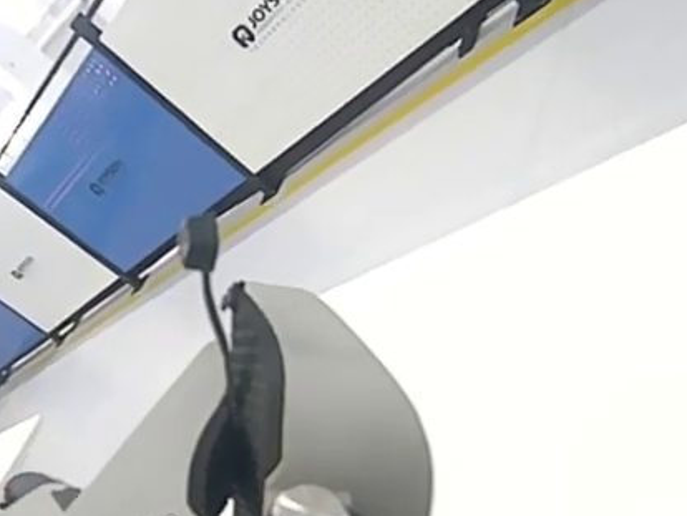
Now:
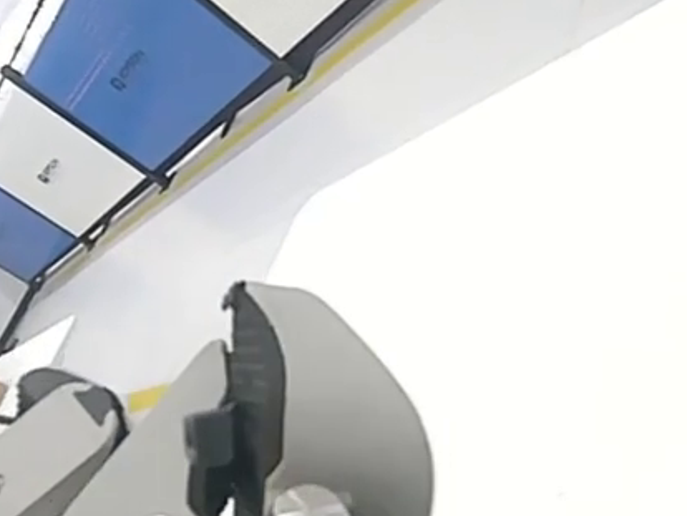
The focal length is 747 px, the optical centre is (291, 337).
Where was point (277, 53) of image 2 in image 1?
[251, 170]
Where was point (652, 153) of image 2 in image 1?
[578, 305]
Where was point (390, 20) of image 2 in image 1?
[359, 143]
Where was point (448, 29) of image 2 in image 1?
[413, 155]
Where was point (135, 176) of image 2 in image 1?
[108, 277]
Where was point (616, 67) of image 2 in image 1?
[548, 223]
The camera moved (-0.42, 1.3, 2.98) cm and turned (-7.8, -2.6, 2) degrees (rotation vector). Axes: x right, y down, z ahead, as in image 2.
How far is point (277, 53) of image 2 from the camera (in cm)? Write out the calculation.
Same point in image 1: (251, 170)
Lens distortion: small
Without the rotation = (251, 170) rotated by (7.8, 2.6, -2) degrees = (276, 61)
Parallax in y = 61 − 53 = 8 px, too small to triangulate
Depth by eye ≈ 269.4 cm
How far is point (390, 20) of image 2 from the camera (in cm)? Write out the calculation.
Same point in image 1: (359, 143)
Lens distortion: small
Without the rotation = (359, 143) rotated by (7.8, 2.6, -2) degrees = (388, 25)
Parallax in y = 25 − 20 = 5 px, too small to triangulate
Depth by eye ≈ 226.5 cm
